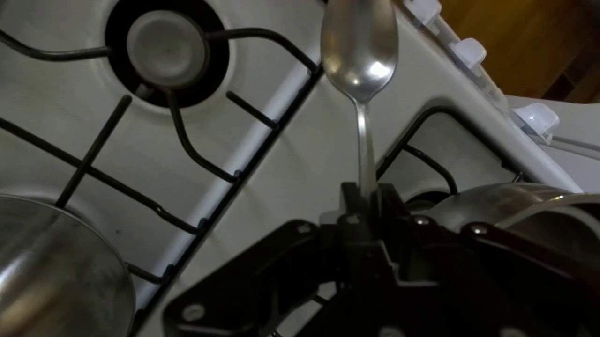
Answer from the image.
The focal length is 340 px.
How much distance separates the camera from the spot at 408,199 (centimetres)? approximately 38.6cm
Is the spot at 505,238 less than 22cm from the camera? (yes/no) yes
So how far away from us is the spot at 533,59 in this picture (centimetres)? approximately 138.2cm
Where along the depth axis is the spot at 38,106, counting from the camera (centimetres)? approximately 29.1cm
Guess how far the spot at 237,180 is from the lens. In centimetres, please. approximately 30.3cm
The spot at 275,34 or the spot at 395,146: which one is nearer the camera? the spot at 275,34
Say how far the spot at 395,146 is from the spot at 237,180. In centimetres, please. approximately 15.7cm
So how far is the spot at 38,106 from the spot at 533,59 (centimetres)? approximately 163.3cm
